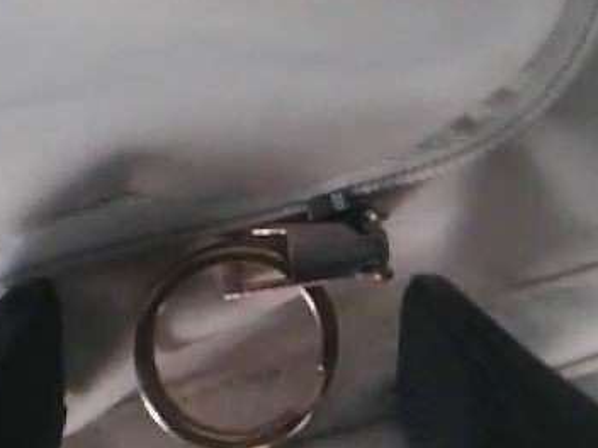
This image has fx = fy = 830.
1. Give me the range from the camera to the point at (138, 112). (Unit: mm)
Around 113 mm
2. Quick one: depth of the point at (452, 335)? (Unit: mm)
Around 102 mm
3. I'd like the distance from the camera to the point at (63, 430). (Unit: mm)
Around 125 mm
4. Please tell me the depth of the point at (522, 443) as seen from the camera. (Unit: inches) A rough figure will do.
Around 3 in
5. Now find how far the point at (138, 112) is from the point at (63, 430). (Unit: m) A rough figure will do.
Around 0.05 m
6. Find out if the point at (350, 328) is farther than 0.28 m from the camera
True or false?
False
